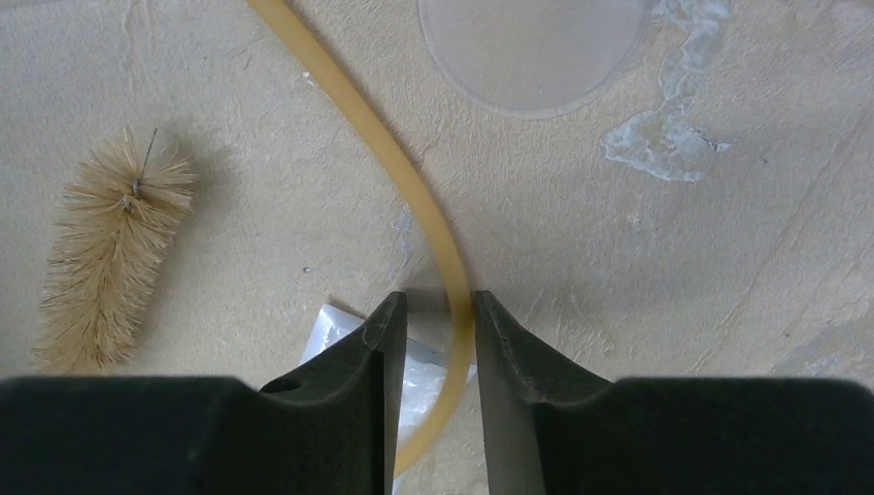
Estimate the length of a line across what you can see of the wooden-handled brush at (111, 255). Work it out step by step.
Actual size ≈ 3.5 cm
Edge pixels: (59, 233), (157, 275)
Apparent size = √((157 − 59)² + (275 − 233)²) = 107 px
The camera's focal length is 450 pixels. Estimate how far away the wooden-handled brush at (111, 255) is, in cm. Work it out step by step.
Depth = focal length × actual size / apparent size = 450 × 3.5 / 107 = 14.7 cm
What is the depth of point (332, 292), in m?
0.15
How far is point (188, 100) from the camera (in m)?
0.13
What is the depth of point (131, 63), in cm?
12.7
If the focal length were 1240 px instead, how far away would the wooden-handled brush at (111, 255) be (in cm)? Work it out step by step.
Depth = focal length × actual size / apparent size = 1240 × 3.5 / 107 = 40.6 cm
